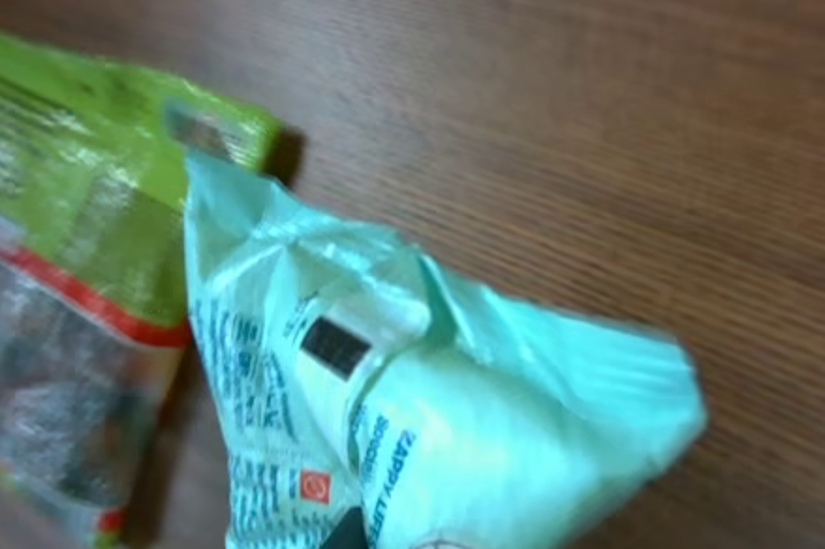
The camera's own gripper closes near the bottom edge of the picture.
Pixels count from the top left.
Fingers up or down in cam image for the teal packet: up
